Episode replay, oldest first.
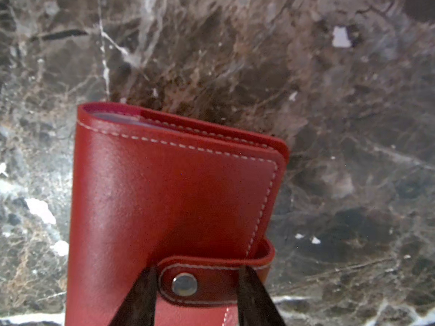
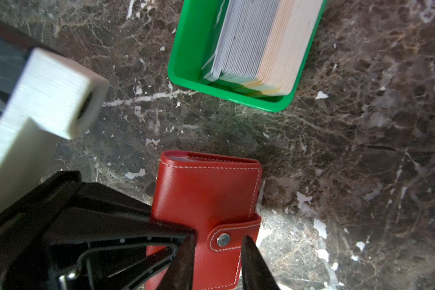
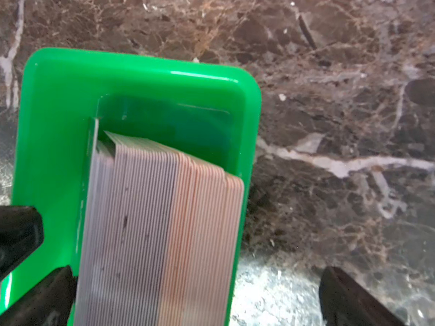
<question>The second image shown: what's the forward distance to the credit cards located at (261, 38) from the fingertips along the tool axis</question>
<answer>Something like 6 centimetres.</answer>
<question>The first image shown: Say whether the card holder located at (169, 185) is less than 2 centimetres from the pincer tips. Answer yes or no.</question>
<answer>No</answer>
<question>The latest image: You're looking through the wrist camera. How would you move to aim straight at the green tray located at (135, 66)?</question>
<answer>It needs 2 centimetres to the left and 7 centimetres up.</answer>
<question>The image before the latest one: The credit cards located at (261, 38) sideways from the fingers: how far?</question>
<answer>Roughly 3 centimetres to the right.</answer>
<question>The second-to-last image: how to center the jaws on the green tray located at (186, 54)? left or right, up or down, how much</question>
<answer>Correction is 2 centimetres to the left and 9 centimetres up.</answer>
